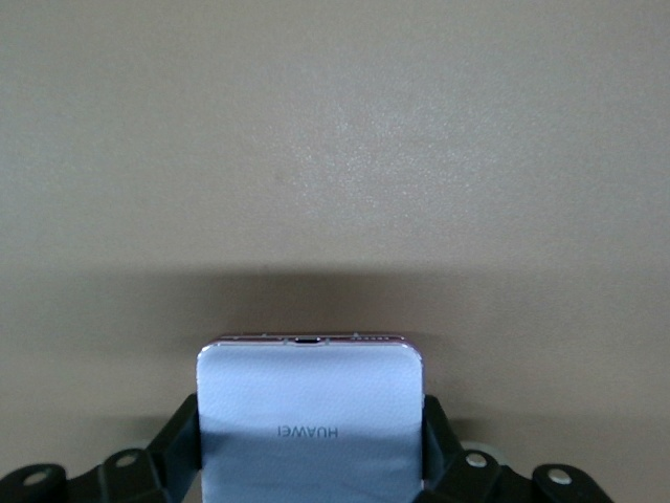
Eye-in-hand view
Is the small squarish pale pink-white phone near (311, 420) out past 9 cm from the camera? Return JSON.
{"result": true}
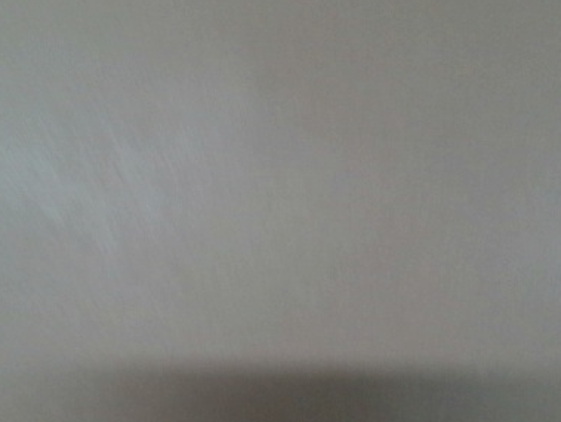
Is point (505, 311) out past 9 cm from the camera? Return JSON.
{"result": true}
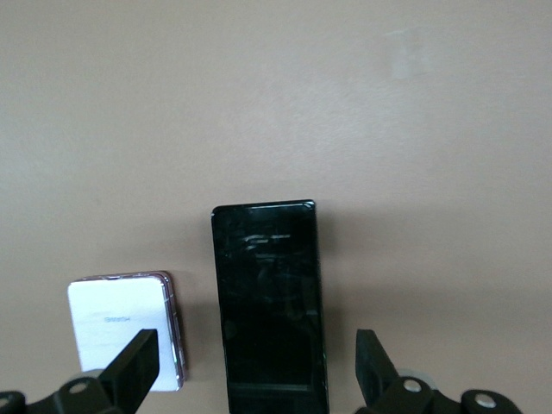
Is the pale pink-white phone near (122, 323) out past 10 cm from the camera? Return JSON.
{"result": true}
